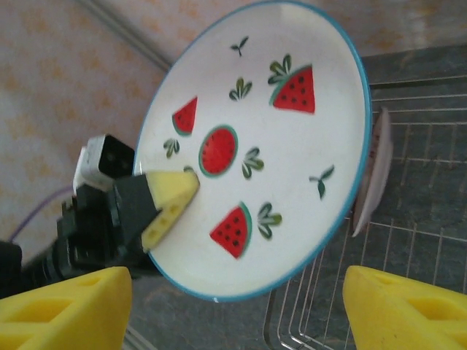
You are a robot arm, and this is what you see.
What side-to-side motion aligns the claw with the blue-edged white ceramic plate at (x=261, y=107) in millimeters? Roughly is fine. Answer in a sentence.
Lining my fingers up with the blue-edged white ceramic plate takes a sideways move of 17 mm to the right.

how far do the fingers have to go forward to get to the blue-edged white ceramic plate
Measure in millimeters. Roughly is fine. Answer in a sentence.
Projected onto the approach axis, the distance from the fingertips to the blue-edged white ceramic plate comes to 127 mm.

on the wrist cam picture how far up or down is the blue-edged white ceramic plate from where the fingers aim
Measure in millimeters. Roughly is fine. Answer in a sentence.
In the gripper frame, the vertical correction needed to align with the blue-edged white ceramic plate is 27 mm up.

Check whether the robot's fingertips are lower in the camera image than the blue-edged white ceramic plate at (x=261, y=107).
Yes.

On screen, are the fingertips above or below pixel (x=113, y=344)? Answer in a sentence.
The fingertips appear above pixel (x=113, y=344) in the 2D image.

